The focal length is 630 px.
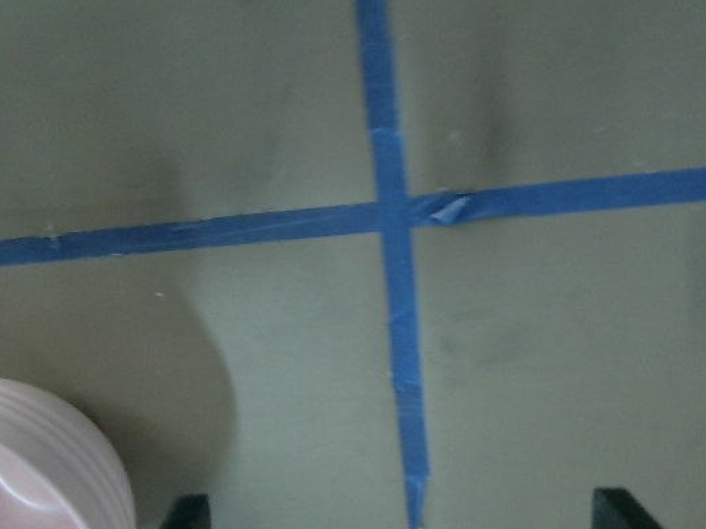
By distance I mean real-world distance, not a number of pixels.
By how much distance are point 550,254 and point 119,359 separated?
0.514 ft

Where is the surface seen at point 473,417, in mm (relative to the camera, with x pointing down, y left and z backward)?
(54, -42, -218)

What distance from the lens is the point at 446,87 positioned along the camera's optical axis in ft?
0.60

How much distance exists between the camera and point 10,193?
8.41 inches

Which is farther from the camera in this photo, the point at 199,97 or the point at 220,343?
the point at 220,343

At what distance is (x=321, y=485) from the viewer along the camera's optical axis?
23.7 cm

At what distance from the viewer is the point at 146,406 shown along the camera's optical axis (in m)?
0.24

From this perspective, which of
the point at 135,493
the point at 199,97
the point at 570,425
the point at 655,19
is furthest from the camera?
the point at 135,493

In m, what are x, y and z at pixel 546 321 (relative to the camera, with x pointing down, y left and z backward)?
(0.019, -0.062, -0.202)

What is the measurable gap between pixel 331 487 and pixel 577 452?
0.298 feet

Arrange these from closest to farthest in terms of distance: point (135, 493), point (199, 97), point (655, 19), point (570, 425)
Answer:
point (655, 19) → point (199, 97) → point (570, 425) → point (135, 493)

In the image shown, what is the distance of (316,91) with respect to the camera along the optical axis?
188 mm

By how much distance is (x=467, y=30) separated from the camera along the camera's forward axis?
177 mm

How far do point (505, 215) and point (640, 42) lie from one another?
0.06 m

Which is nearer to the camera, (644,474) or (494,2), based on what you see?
(494,2)

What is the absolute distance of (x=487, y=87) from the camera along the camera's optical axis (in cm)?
18.1

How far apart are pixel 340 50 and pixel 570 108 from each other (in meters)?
0.07

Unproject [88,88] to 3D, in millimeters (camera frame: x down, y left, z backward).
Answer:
(-55, 83, -197)

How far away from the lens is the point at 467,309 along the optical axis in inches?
8.06

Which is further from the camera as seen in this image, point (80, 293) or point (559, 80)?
point (80, 293)

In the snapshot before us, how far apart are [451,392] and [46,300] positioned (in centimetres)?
14.9

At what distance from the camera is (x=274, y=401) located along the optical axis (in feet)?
0.75
